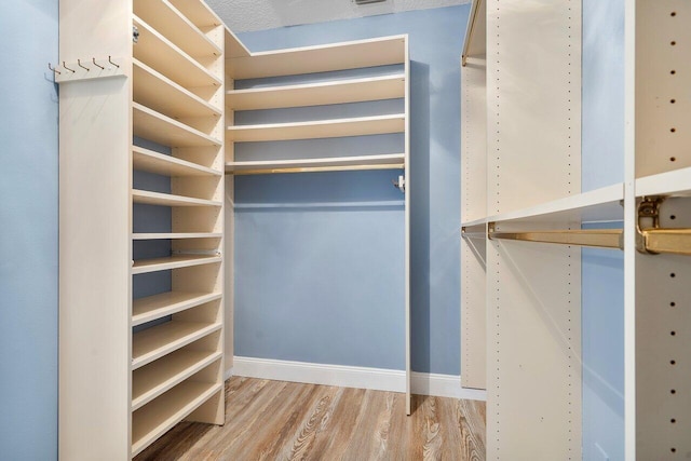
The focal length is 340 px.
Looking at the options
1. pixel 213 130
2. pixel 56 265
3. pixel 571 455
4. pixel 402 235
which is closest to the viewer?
pixel 571 455

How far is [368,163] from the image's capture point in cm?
218

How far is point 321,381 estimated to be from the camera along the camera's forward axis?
2.34 m

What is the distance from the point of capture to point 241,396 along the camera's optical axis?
2.17m

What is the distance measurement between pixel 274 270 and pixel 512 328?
1.67 metres

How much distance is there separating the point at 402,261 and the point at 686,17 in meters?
1.91

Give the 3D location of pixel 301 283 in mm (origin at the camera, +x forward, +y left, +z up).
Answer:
(2400, 311, -376)

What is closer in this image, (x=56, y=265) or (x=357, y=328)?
(x=56, y=265)

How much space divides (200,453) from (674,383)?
6.09 ft

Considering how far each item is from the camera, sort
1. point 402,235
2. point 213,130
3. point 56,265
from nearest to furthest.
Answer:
1. point 56,265
2. point 213,130
3. point 402,235

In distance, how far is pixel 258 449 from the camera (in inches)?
64.7

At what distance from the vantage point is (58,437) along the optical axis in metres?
1.37

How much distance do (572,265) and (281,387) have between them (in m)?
1.93

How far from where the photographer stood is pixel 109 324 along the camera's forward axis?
1293 mm

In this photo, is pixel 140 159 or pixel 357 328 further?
pixel 357 328

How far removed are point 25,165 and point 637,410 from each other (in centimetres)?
182

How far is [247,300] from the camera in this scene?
249 centimetres

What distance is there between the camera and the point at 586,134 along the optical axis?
3.63 ft

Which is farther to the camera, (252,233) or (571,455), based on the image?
(252,233)

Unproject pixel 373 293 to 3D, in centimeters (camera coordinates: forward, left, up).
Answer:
(230, -19, -43)

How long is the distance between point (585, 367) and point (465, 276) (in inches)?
41.0

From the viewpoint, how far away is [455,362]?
2.17m

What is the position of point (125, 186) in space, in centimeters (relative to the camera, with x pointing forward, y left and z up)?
(128, 84, 17)
